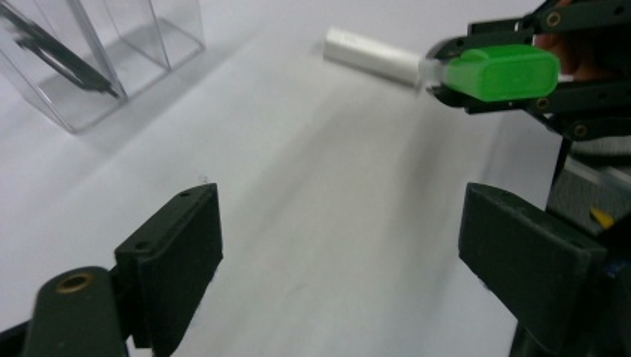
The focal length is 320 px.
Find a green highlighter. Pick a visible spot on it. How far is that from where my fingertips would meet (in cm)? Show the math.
Where the fingertips would meet: at (342, 200), depth ≈ 11.4 cm
Green highlighter: at (509, 72), depth ≈ 13.1 cm
Ahead = object depth − fingertip depth = 13.1 − 11.4 = 1.7 cm
Right of the fingertips ≈ 7.0 cm
Down from the fingertips ≈ -5.1 cm
Straight-line distance = √(ahead² + right² + down²) = √(1.7² + 7.0² + (-5.1)²) = 8.8 cm
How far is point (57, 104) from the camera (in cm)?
19.7
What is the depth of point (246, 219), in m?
0.208
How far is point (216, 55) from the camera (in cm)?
27.7
